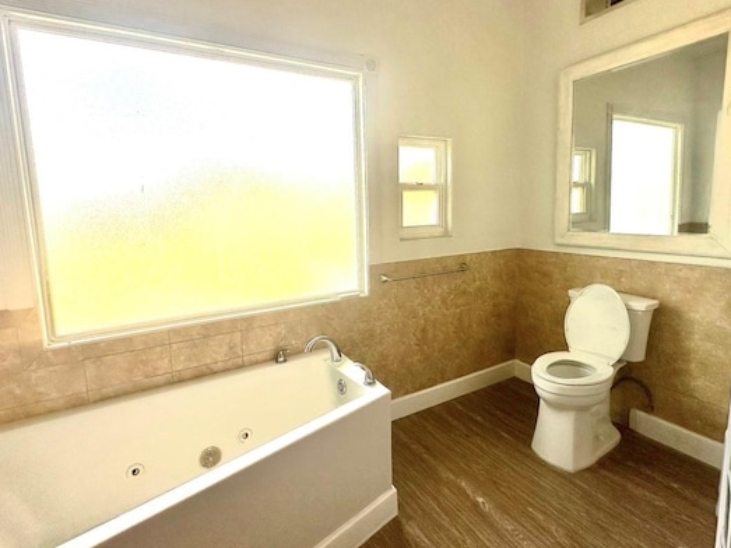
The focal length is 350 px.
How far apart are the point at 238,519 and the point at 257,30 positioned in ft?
6.49

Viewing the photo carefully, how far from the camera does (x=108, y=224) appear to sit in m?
1.48

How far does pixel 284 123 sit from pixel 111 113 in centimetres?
76

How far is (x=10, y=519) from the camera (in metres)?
1.29

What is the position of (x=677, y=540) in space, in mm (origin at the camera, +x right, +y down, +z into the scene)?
(1214, 1029, 1488)

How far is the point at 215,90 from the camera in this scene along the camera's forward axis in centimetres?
163

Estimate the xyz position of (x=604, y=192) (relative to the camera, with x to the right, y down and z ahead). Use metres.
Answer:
(1.44, -0.51, 2.14)

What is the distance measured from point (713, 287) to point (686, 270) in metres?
0.12

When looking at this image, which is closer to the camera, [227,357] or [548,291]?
[227,357]

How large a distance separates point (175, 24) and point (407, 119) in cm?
124

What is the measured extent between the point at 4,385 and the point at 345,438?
1325 mm

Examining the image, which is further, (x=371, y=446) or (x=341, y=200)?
(x=341, y=200)

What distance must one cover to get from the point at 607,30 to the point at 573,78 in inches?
10.9

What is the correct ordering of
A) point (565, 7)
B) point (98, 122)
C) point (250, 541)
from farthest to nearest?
point (565, 7), point (98, 122), point (250, 541)

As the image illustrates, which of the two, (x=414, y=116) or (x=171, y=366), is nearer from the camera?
(x=171, y=366)

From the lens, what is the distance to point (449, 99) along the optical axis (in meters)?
2.18

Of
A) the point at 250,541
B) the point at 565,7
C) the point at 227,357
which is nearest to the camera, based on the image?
the point at 250,541

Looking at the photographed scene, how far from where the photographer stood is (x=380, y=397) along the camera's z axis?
1.53 m

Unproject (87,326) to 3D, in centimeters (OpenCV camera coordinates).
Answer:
(-119, 21, 149)

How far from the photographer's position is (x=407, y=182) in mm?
2143

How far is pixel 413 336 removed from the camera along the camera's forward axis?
2304 millimetres

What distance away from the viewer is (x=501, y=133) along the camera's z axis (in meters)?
2.44

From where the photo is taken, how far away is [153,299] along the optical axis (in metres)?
1.62
